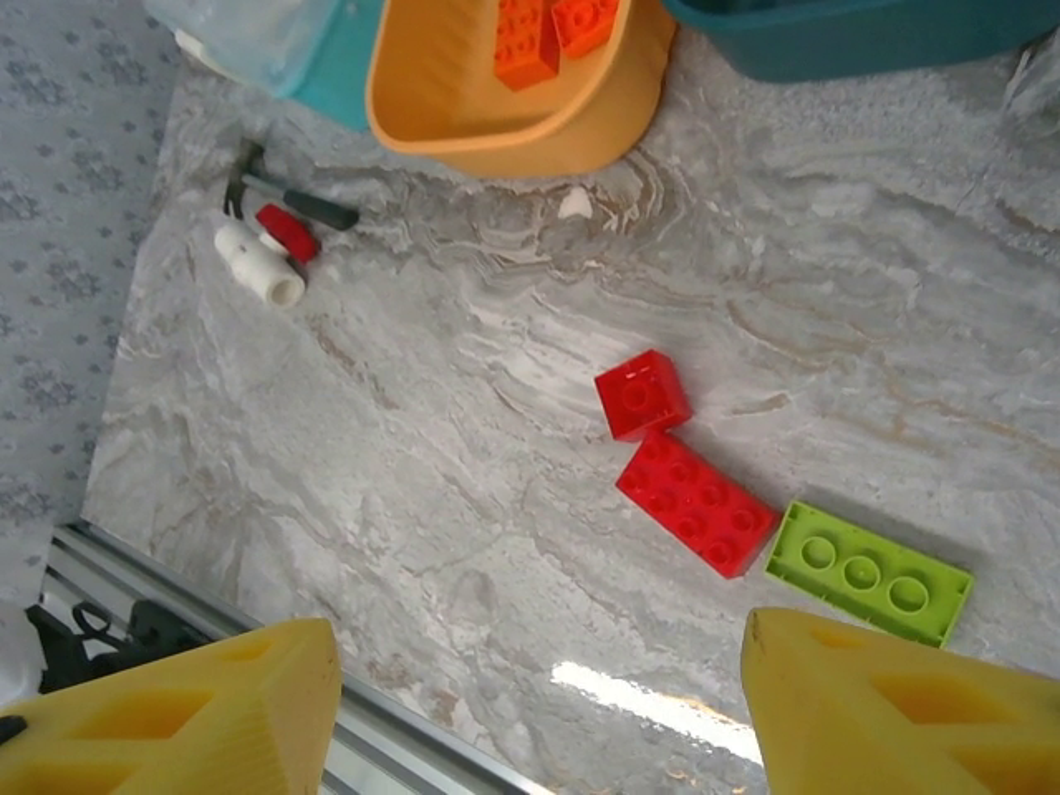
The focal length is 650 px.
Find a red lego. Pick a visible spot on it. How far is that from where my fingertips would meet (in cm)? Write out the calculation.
Where the fingertips would meet: pixel (539, 643), depth ≈ 9.3 cm
Red lego: pixel (679, 489), depth ≈ 27.2 cm
Forward = object depth - fingertip depth = 27.2 - 9.3 = 17.9 cm
Right of the fingertips ≈ 6.1 cm
Down from the fingertips ≈ 0.3 cm
Straight-line distance = √(forward² + right² + down²) = √(17.9² + 6.1² + 0.3²) = 18.9 cm
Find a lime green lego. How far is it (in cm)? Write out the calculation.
Position in the image: (911, 595)
Edge pixels: (852, 613), (884, 538)
Apparent size = √((884 - 852)² + (613 - 538)²) = 82 px
Real size ≈ 3.0 cm
Distance from the camera = focal length × real size / apparent size = 650 × 3.0 / 82 = 23.8 cm
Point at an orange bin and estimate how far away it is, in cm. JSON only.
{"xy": [439, 106], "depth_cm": 39.8}
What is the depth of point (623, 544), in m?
0.303
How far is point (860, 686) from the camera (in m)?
0.067
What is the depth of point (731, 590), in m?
0.272
